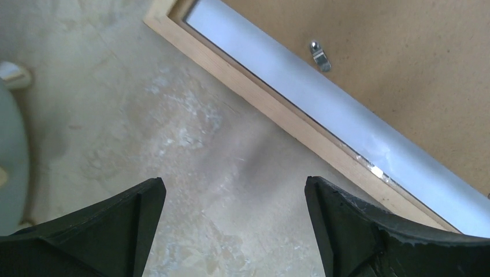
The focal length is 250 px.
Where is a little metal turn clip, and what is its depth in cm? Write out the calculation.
Location: (319, 56)
Edges: (311, 41), (327, 71)
Size in pixels = √((327 − 311)² + (71 − 41)²) = 34 px
Real size ≈ 2.7 cm
Depth = focal length × real size ÷ size in pixels = 250 × 2.7 ÷ 34 = 19.9 cm
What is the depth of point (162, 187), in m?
0.146
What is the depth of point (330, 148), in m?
0.196
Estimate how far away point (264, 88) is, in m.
0.207
